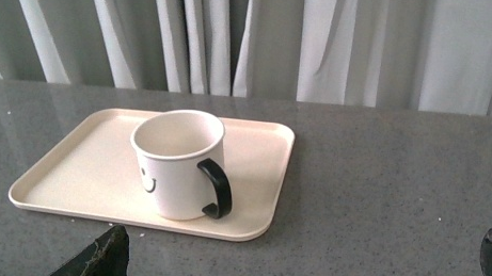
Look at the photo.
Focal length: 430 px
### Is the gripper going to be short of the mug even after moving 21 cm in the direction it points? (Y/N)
Y.

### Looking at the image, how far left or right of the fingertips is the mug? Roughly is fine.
The left/right gap between the gripper fingers and the mug measures 11 cm left.

